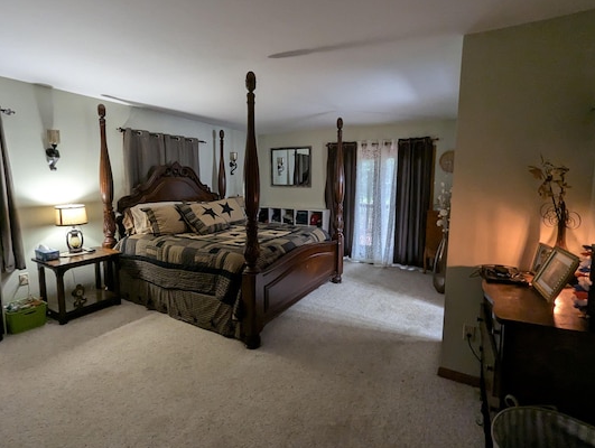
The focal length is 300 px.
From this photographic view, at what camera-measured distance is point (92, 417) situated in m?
1.83

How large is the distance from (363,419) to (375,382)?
364mm

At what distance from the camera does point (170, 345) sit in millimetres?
2609

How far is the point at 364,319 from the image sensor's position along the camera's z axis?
3078mm

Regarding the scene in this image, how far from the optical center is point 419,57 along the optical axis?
226cm

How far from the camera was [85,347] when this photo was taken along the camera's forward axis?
100 inches

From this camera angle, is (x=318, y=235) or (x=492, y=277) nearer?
(x=492, y=277)

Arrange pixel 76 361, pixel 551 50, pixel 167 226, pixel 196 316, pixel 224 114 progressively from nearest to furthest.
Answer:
pixel 551 50, pixel 76 361, pixel 196 316, pixel 167 226, pixel 224 114

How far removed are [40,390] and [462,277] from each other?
114 inches

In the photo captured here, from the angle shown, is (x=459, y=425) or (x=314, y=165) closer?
(x=459, y=425)

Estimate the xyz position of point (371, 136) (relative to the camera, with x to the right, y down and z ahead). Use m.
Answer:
(1.24, -1.48, 5.00)

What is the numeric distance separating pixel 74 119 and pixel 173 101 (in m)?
1.08

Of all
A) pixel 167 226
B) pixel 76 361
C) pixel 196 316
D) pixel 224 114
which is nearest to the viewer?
pixel 76 361

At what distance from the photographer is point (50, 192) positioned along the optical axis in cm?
327

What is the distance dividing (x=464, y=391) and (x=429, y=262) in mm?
2829

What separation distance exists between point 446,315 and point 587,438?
1022 millimetres

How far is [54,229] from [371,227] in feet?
14.2

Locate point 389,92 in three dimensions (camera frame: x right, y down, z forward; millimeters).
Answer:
(976, -1400, 3144)

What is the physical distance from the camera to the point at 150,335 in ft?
9.08

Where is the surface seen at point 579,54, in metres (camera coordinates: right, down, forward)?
(1.59, -0.96, 1.65)

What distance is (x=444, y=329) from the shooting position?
2186mm

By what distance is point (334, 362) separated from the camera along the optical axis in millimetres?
2379

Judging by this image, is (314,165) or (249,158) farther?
(314,165)
